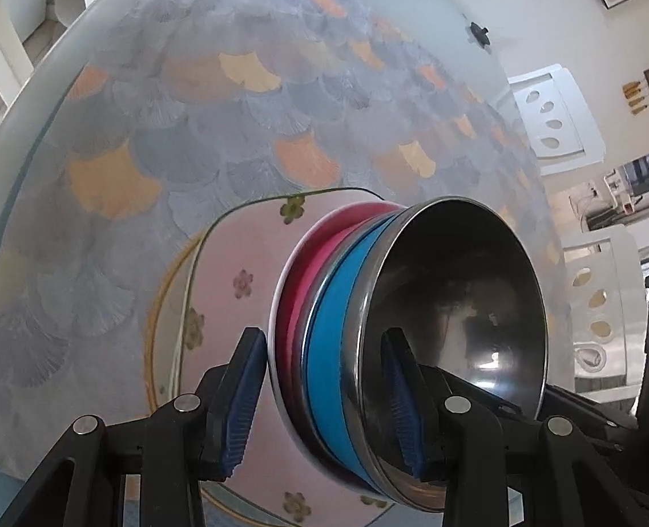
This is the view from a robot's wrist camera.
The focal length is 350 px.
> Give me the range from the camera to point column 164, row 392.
That's 5.1 in.
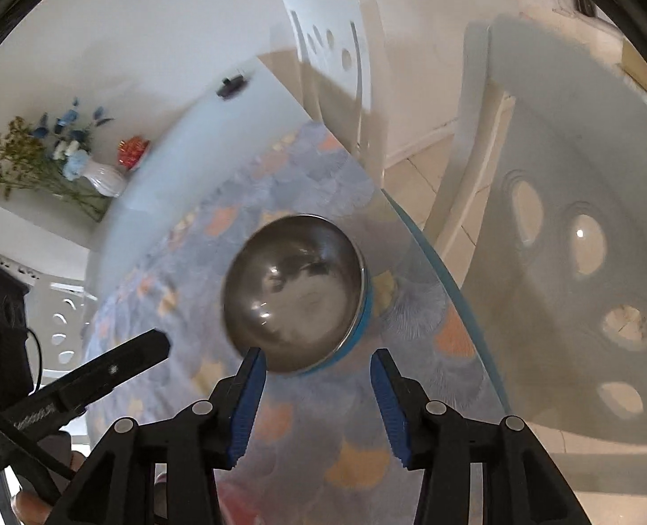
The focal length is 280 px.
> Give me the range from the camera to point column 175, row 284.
That's 14.0 in.
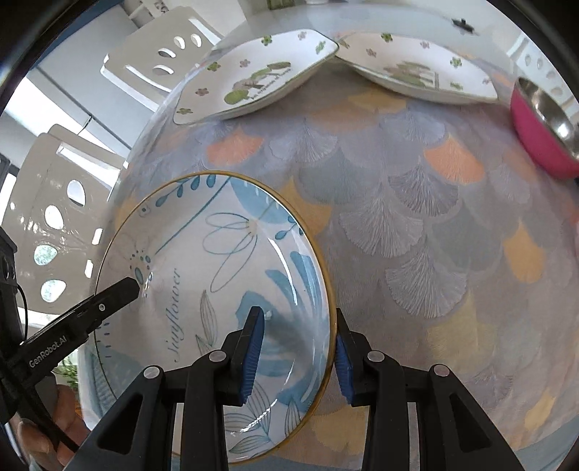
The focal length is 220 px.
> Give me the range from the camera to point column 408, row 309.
That's 4.6 in.
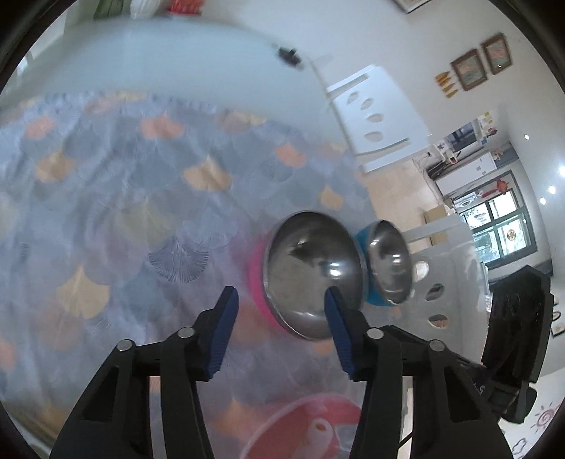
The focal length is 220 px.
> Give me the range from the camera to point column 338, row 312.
That's 3.7 in.
